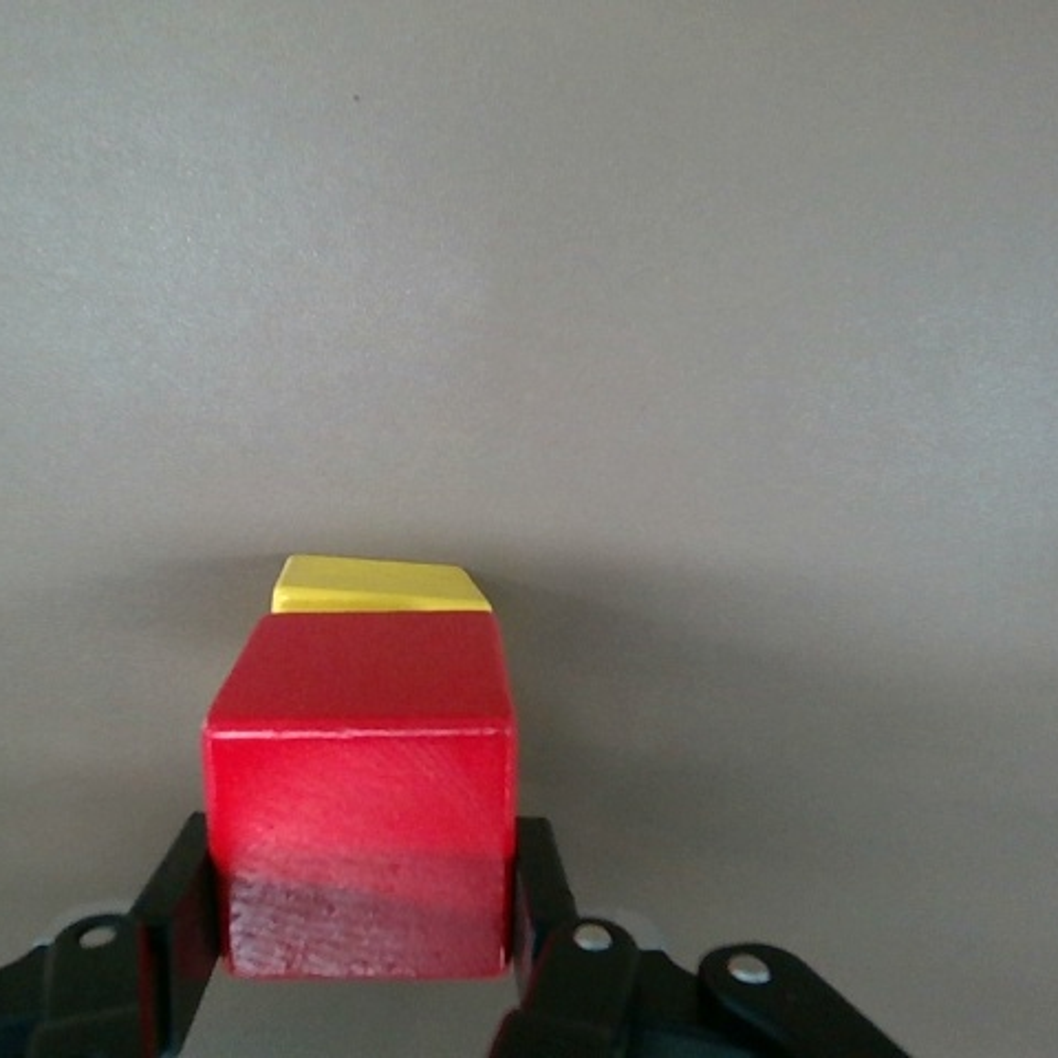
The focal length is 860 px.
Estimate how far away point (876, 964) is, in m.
0.271
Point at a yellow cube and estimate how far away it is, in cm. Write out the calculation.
Location: (380, 587)
Edges: (276, 585), (474, 585)
Span in pixels = 474 − 276 = 198 px
Actual span ≈ 5.1 cm
Depth = focal length × actual span / span in pixels = 860 × 5.1 / 198 = 22.2 cm
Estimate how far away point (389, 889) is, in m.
0.140
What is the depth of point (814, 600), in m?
0.252
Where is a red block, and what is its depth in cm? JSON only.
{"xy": [358, 818], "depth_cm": 13.7}
